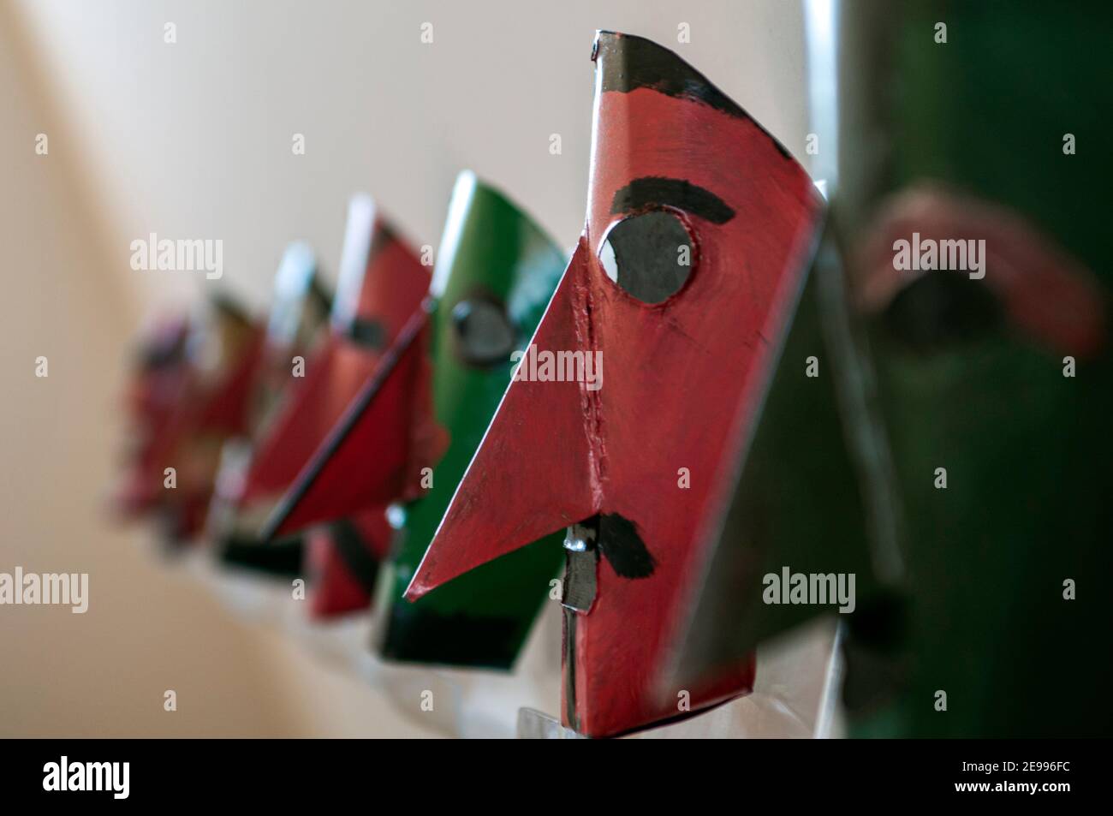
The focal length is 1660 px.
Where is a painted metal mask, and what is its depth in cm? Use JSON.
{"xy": [641, 378], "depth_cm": 46.5}
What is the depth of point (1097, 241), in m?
0.418
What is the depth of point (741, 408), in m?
0.455
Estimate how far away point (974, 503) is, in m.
0.445
